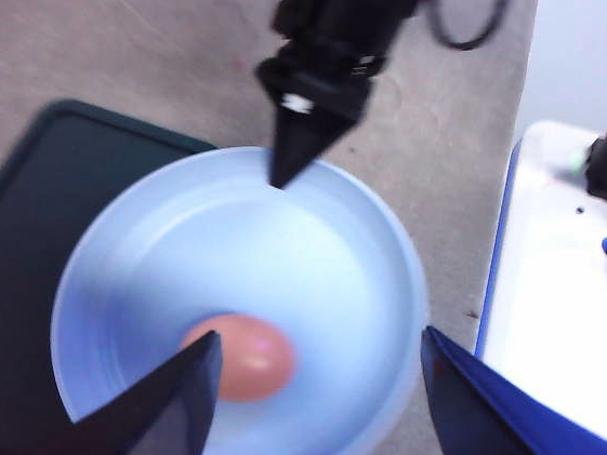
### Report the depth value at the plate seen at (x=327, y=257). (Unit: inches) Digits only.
12

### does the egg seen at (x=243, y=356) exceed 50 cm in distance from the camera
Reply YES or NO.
NO.

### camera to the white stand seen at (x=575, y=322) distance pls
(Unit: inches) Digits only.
14

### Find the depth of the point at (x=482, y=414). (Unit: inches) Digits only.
3

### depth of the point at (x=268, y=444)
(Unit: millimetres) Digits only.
258

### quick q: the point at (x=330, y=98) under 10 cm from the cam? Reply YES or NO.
NO.

